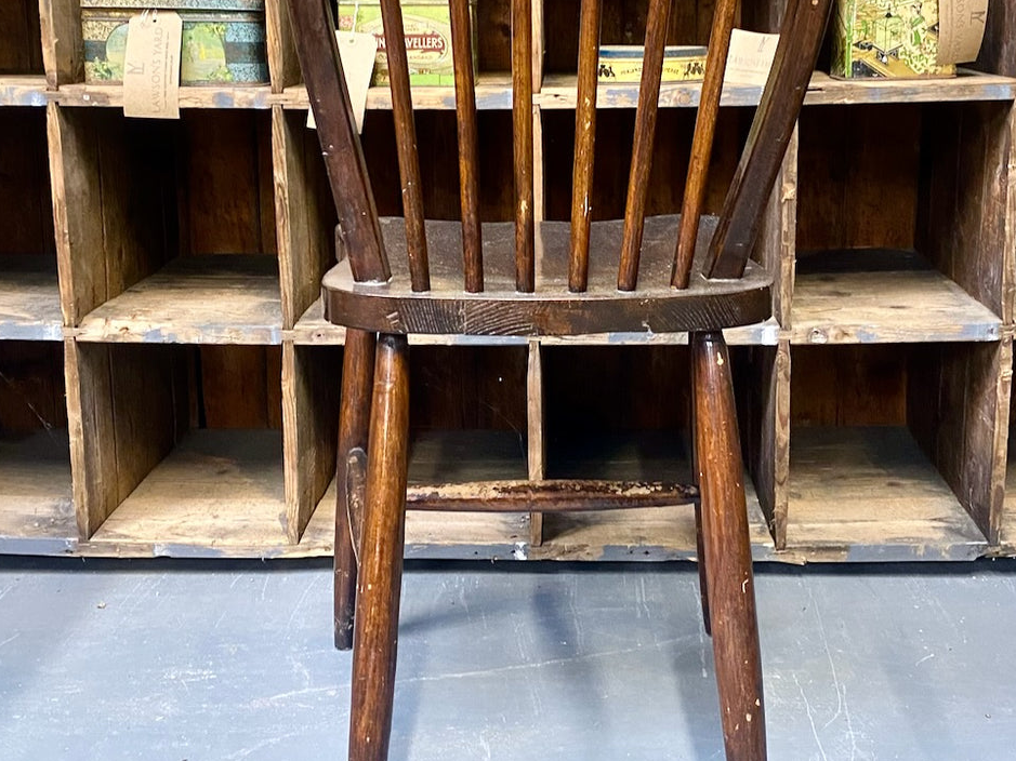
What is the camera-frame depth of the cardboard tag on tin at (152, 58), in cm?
168.1
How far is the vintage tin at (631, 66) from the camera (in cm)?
172.2
